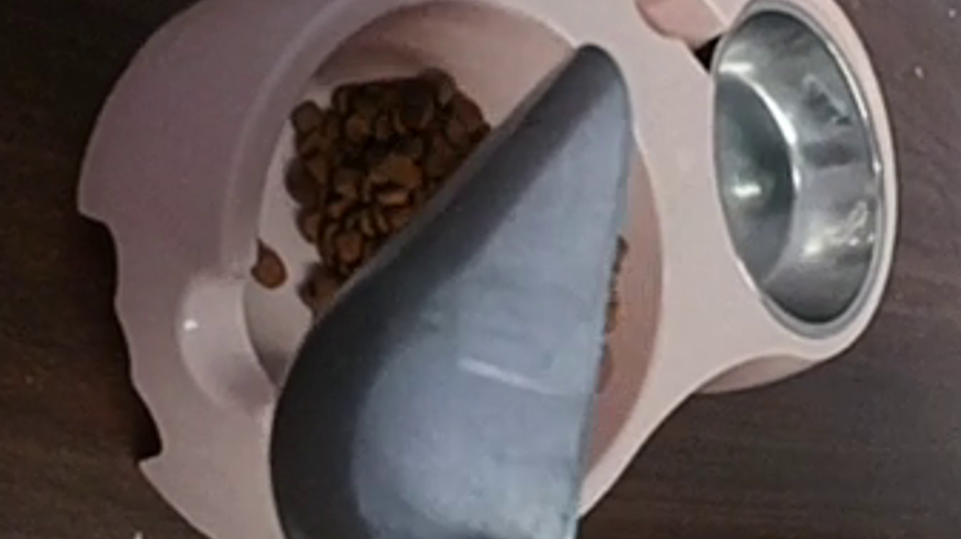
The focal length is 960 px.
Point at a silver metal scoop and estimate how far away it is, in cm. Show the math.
Position in the image: (440, 392)
Opposite edges: (315, 328), (597, 371)
Apparent span = sqrt((597 - 315)**2 + (371 - 328)**2) = 285 px
Actual span ~ 3.0 cm
Depth = focal length * actual span / apparent span = 960 * 3.0 / 285 = 10.1 cm
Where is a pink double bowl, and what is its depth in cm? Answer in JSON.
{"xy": [762, 215], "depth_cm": 36.2}
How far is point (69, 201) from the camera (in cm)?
19.7
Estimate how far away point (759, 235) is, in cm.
35.8
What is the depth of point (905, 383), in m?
0.474
